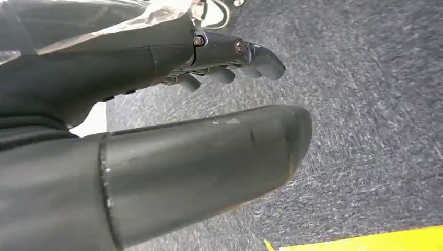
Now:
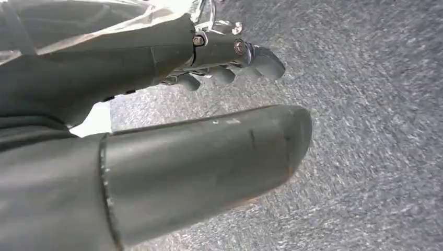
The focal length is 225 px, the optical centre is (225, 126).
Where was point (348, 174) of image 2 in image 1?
[328, 154]
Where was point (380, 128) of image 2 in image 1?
[363, 112]
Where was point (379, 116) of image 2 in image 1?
[364, 100]
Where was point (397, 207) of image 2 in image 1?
[367, 187]
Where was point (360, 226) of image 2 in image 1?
[331, 201]
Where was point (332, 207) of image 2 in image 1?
[309, 183]
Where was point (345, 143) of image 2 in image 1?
[329, 123]
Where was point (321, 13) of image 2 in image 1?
out of view
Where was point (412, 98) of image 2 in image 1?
[398, 85]
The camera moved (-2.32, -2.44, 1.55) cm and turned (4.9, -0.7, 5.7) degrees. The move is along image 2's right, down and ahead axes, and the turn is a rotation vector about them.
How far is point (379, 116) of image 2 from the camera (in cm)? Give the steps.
Same point in image 1: (364, 100)
Lens distortion: small
Without the rotation = (364, 100) rotated by (-4.9, 0.7, -5.7) degrees = (364, 105)
Parallax in x = 364 - 379 = -15 px
Pixels from centre = 364 - 225 = 139 px
Depth = (focal length × move right - pixels from centre × move ahead) / parallax = (225 × (-2.32) - 139 × 1.55) / (-15) = (-522 - 215.45) / (-15) = -737.45 / (-15) = 49.2 cm
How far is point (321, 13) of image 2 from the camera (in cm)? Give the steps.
Same point in image 1: out of view, so can't triangulate
Depth by eye ≈ 59.6 cm
